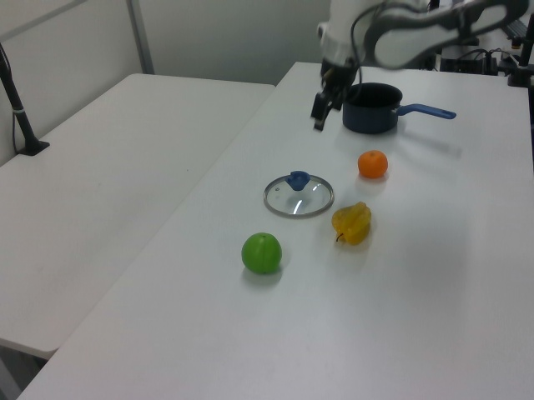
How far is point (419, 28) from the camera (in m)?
0.829
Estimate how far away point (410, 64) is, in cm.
87.7
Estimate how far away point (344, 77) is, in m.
1.021
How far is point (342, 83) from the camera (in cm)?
103.3
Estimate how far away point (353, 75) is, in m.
1.029
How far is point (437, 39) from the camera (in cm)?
83.5
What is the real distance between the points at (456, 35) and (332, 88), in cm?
28.1
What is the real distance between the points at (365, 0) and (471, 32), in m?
0.192
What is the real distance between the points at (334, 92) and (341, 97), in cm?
9.7
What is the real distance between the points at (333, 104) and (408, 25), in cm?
27.1
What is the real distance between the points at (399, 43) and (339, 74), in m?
0.191
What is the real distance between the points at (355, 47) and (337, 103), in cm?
20.9
